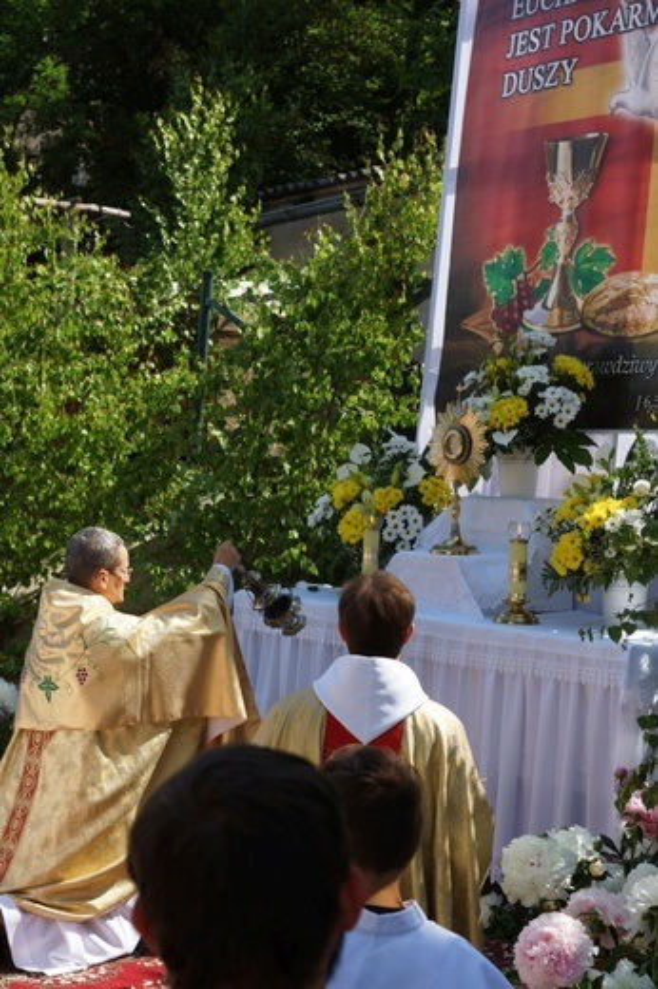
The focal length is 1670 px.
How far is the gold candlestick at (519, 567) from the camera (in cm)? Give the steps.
Endpoints: (522, 523), (516, 624)
Real size ≈ 36.6 cm
Size in pixels = √((522 − 516)² + (624 − 523)²) = 101 px
Distance from the camera = focal length × real size / size in pixels = 1670 × 36.6 / 101 = 605.2 cm
